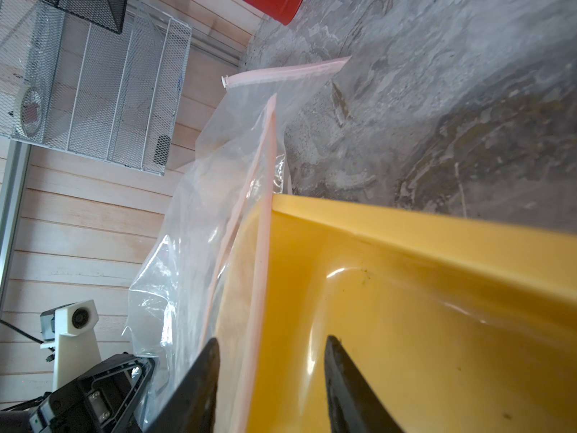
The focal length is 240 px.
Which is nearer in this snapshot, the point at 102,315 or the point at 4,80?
the point at 4,80

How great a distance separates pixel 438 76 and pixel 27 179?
2.617 feet

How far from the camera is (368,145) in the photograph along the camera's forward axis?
171 mm

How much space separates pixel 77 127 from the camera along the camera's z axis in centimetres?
48.9

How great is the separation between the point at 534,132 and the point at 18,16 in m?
0.77

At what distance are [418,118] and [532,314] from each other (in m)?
0.10

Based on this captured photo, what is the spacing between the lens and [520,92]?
0.10 m

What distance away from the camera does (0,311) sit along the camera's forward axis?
1.732 feet

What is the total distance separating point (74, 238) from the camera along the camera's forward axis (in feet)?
1.93

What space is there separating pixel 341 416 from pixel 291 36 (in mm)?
394

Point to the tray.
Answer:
(429, 240)

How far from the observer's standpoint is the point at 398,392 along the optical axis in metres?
0.12

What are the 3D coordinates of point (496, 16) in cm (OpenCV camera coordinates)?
(9.4, -8.4, 11.4)

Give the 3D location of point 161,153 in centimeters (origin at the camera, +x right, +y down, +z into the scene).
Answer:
(-30.1, -13.8, 55.2)

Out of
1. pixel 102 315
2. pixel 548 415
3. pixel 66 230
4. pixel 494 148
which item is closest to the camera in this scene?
pixel 548 415

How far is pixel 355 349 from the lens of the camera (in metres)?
0.15

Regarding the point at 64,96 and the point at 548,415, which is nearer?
the point at 548,415

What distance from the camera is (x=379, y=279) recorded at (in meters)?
0.14
